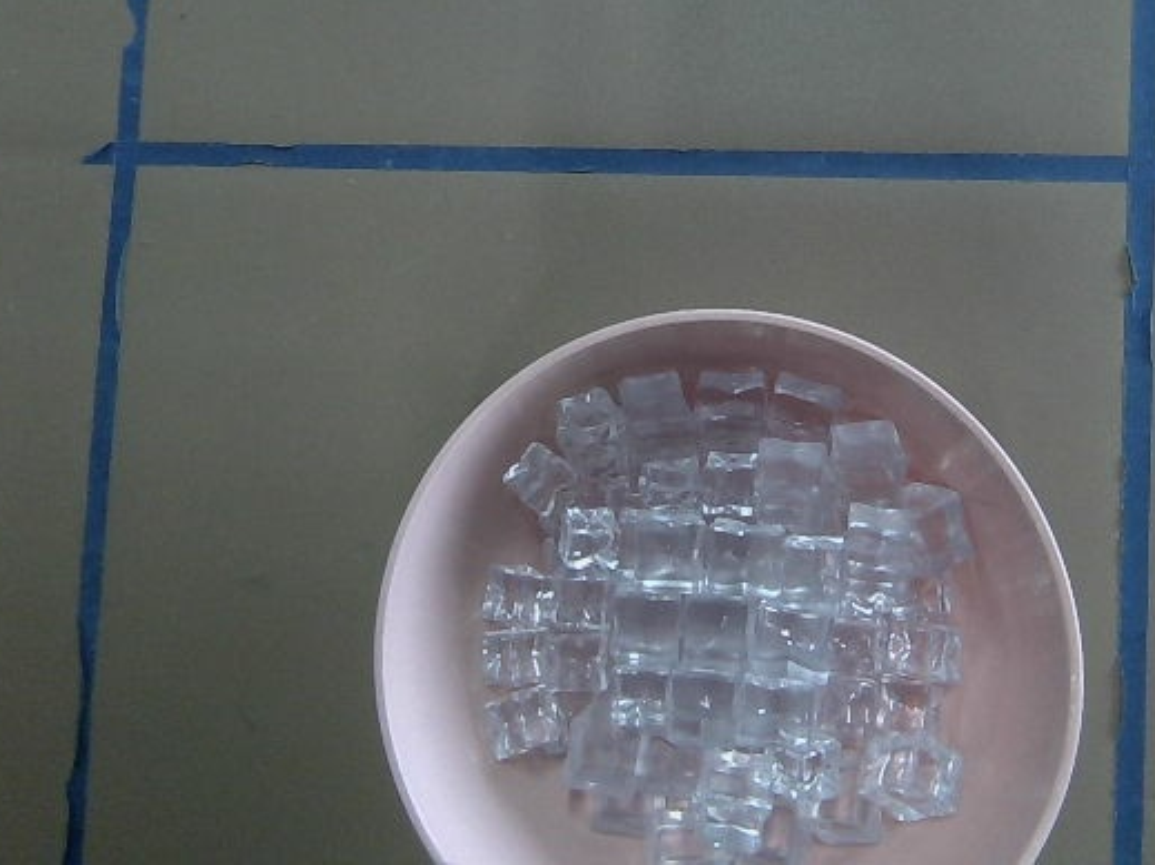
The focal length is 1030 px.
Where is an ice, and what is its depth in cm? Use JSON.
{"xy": [909, 770], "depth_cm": 33.6}
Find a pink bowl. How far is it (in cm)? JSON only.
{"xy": [479, 810], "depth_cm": 32.7}
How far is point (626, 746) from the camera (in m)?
0.341
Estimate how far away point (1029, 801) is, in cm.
29.2
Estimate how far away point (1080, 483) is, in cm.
38.0
